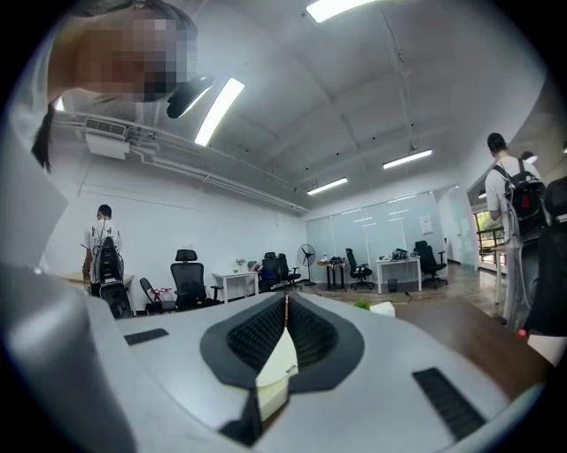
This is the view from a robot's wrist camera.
Could you estimate how far the surface at column 354, row 140 is from the camera?
1. 1.63 m
2. 0.94 m
3. 0.54 m
4. 2.83 m
4.
Could you estimate how far the surface at column 175, row 252 is from the camera?
1. 6.27 m
2. 2.22 m
3. 3.14 m
4. 4.44 m
2.
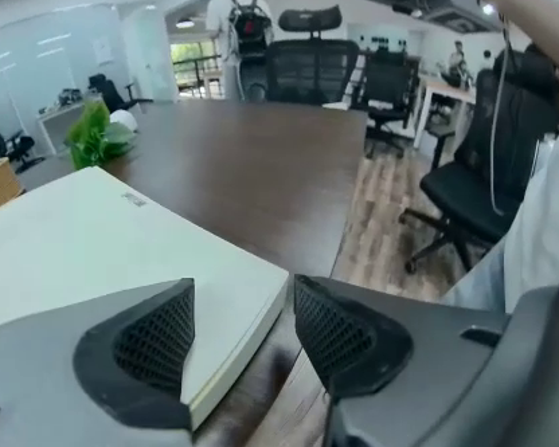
Could you estimate how far the surface at column 204, row 214 is from the camera?
1. 0.93 m
2. 0.24 m
3. 0.47 m
4. 0.12 m
2.
Could you estimate how far the surface at column 414, row 153 is from the camera?
1. 4.51 m
2. 1.38 m
3. 3.04 m
4. 2.04 m
4.
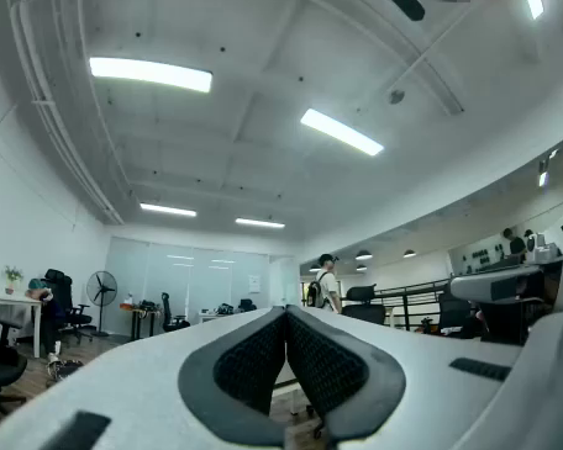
Could you estimate how far the office @ column 209, row 275 is from the camera?
1. 11.19 m
2. 2.98 m
3. 4.63 m
4. 7.20 m
3.
Could you estimate how far the surface at column 172, row 289 is from the camera?
1. 2.91 m
2. 5.81 m
3. 8.21 m
4. 4.11 m
4.
